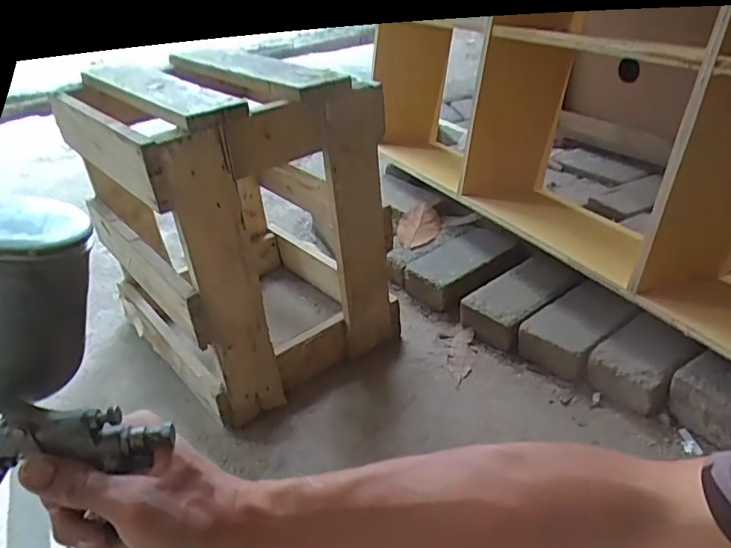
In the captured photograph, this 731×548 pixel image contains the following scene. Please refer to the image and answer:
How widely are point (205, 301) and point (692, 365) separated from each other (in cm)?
60.5

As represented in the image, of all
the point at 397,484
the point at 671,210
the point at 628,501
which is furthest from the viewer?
the point at 671,210

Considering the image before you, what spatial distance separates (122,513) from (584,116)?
4.226 ft

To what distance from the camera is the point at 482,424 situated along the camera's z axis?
2.560ft

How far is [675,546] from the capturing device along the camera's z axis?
1.003ft

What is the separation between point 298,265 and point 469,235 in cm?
33.6

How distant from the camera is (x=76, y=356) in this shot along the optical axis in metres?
0.378

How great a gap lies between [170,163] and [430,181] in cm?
63.7

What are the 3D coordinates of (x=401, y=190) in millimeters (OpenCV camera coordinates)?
(78, -184, 1259)

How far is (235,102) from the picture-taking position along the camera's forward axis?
620 mm

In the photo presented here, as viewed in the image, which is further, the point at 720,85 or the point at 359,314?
the point at 359,314

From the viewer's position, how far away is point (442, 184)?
1093mm

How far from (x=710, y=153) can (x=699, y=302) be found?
19.3 centimetres

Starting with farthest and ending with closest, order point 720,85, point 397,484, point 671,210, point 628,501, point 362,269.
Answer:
point 362,269 → point 671,210 → point 720,85 → point 397,484 → point 628,501

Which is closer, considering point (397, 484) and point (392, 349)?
point (397, 484)

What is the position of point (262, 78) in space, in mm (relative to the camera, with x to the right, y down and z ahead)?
(-129, -246, 718)

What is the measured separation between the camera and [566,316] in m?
0.852

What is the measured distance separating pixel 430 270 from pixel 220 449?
1.465 feet

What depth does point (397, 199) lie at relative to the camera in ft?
4.262

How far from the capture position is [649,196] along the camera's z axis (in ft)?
3.678

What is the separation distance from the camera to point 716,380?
0.682 m

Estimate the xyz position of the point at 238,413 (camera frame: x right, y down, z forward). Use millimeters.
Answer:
(-175, 191, 781)

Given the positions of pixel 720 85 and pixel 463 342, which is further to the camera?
pixel 463 342
